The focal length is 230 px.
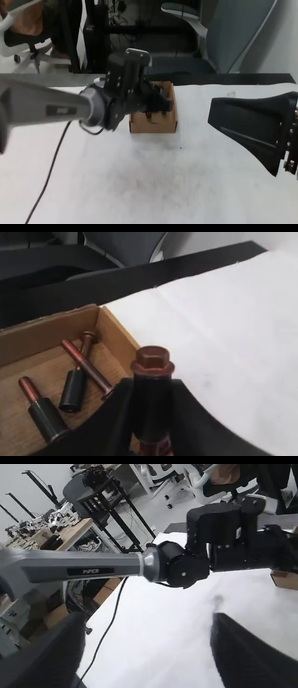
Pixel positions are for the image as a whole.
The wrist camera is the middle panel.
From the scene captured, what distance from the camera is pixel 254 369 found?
0.30m

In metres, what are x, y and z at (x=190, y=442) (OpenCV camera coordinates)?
(0.012, 0.029, 0.072)

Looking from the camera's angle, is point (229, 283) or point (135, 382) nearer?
point (135, 382)

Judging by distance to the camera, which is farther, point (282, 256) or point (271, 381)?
point (282, 256)

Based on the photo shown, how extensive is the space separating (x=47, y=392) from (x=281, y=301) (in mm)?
408

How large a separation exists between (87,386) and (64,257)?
0.78 metres

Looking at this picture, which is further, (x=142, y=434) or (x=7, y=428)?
(x=7, y=428)

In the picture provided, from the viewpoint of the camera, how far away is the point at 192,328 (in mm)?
326

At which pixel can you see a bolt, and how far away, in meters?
(152,360), 0.104 meters

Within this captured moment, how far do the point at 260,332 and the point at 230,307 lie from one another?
60 millimetres

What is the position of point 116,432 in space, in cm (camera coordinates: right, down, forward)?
(-1.0, 2.7, 7.3)

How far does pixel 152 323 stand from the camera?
0.32 m

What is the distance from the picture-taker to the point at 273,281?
46.7 centimetres

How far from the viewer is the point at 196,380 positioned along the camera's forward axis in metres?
0.27

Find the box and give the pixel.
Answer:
(113, 331)

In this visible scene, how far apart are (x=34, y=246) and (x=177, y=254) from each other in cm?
121.9

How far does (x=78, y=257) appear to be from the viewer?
35.09 inches

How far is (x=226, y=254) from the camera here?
19.75 inches

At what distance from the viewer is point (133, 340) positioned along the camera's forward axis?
0.23 meters
